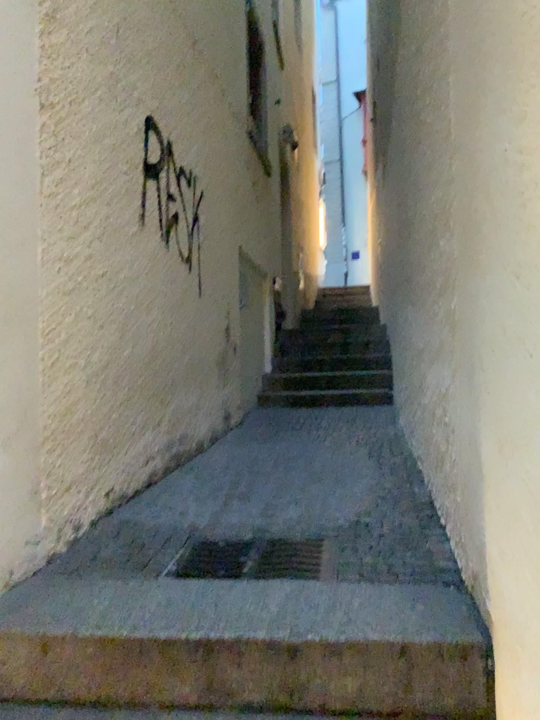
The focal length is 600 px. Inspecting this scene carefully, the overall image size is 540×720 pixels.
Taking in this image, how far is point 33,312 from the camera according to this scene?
1.88m

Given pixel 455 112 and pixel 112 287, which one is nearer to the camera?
pixel 455 112

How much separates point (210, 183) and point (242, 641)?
11.6ft

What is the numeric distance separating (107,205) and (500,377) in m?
1.89

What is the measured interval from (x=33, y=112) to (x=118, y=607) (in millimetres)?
1518

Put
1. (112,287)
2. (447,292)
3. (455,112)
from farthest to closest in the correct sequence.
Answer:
(112,287)
(447,292)
(455,112)

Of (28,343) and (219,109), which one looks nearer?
(28,343)

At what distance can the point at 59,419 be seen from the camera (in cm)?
206

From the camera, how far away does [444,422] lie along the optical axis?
1.90 meters

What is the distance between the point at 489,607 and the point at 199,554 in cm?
106

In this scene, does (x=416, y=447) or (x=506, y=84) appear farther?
(x=416, y=447)

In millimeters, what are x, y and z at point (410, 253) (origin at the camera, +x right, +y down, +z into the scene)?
(793, -554, 3346)

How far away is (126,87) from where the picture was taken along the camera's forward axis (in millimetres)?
2705

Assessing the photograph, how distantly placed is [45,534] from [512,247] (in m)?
1.64

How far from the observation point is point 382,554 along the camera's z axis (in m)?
1.96

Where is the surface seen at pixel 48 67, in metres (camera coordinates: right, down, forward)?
(-0.74, -0.95, 2.00)

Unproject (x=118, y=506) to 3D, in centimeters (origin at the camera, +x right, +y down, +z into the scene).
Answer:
(-65, 66, 256)

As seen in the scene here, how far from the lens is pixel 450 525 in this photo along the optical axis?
1.93 m

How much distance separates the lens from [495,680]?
3.79 ft

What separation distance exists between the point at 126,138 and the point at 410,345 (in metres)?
1.91

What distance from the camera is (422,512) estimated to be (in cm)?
237

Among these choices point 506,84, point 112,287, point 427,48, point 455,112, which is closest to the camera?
point 506,84

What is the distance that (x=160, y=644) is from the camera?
4.64 ft
